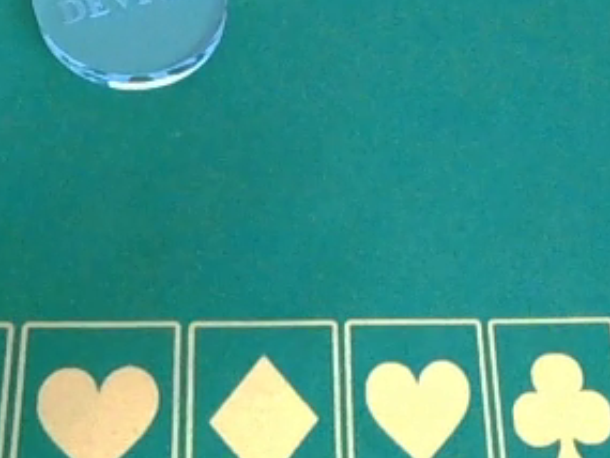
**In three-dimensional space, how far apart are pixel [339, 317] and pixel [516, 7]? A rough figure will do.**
roughly 13 centimeters

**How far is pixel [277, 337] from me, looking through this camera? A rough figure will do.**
roughly 25 centimeters

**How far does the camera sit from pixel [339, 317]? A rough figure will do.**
roughly 25 centimeters

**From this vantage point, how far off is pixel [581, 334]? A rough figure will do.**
roughly 26 centimeters

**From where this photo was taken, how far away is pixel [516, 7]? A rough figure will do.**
roughly 29 centimeters

